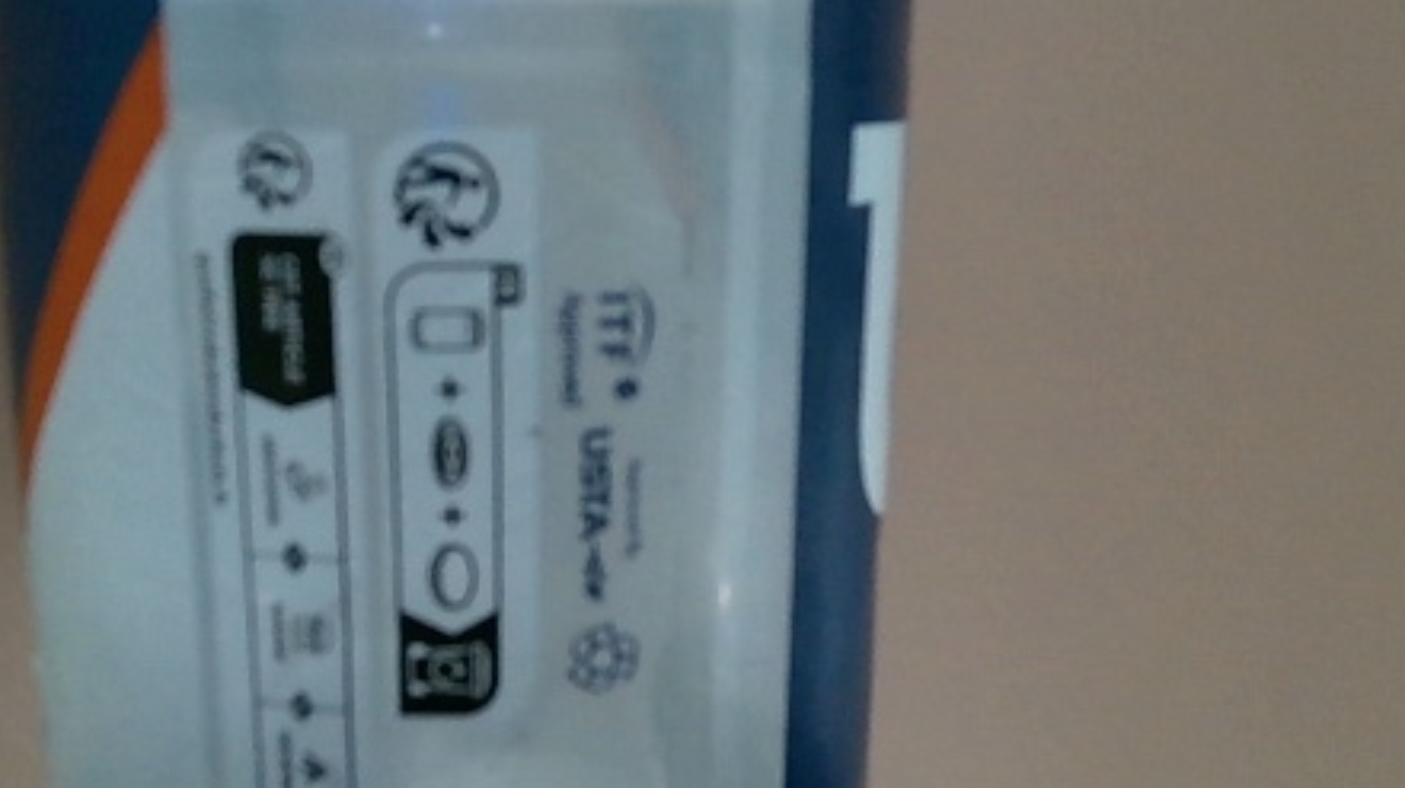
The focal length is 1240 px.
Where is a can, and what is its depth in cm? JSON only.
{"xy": [445, 78], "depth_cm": 8.2}
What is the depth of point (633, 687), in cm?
9.1
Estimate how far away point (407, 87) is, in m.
0.082
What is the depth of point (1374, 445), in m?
0.252
